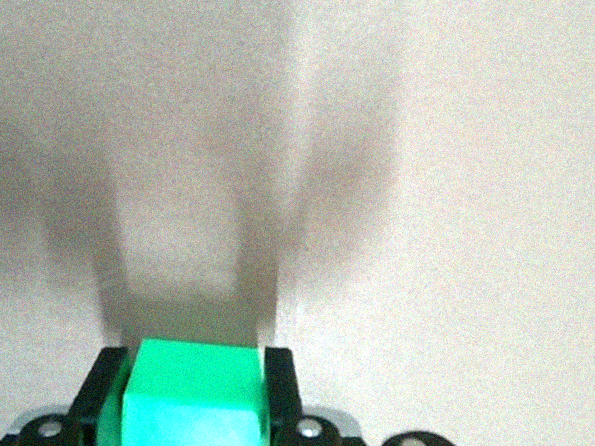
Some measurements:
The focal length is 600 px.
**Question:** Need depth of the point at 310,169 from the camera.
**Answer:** 168 mm

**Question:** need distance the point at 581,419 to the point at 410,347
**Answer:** 60 mm

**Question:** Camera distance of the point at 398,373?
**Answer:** 187 mm

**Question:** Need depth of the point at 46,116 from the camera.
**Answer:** 156 mm

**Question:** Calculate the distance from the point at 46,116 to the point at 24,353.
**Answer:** 72 mm

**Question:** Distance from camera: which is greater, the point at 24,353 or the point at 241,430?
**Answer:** the point at 24,353

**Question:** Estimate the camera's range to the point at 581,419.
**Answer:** 198 mm

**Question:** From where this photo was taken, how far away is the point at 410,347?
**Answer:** 185 mm

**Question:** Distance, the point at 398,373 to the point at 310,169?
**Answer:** 68 mm

